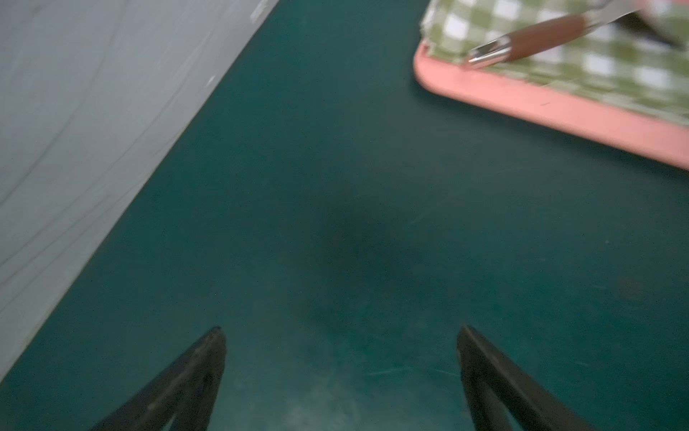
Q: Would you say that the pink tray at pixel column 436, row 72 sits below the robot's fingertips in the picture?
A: No.
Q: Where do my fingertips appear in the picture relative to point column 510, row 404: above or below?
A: The fingertips appear above point column 510, row 404 in the picture.
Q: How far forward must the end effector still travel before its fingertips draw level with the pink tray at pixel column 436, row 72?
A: Looks like 226 mm.
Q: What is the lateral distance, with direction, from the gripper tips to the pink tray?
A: Something like 101 mm to the right.
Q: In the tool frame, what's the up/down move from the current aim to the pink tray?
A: Offset is 94 mm up.
